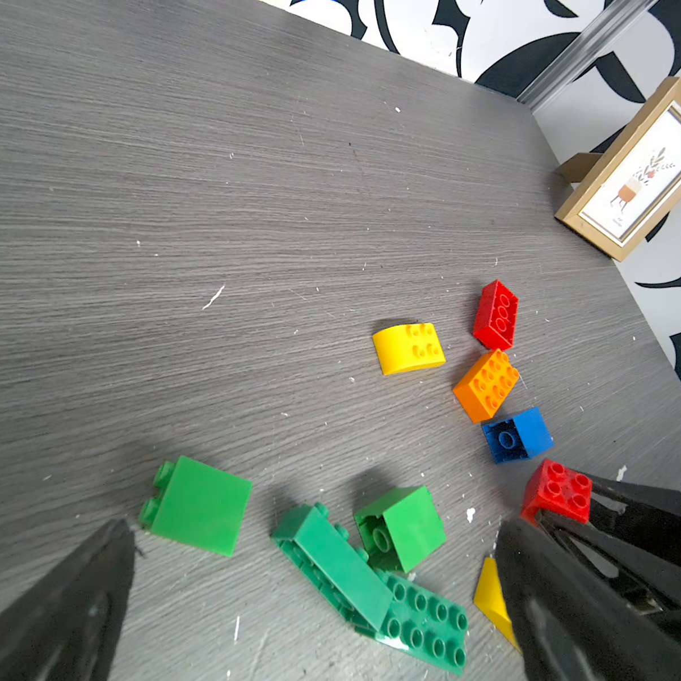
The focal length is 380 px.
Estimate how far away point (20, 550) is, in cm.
16.4
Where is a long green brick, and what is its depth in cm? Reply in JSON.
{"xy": [315, 545], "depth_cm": 19.3}
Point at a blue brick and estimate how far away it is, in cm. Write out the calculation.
Location: (520, 438)
Edges: (512, 417), (525, 459)
Size in the image = √((525 - 512)² + (459 - 417)²) = 44 px
Real size ≈ 3.4 cm
Distance from the camera = focal length × real size / size in the image = 380 × 3.4 / 44 = 29.4 cm
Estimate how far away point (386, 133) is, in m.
0.443
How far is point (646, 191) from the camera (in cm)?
57.9
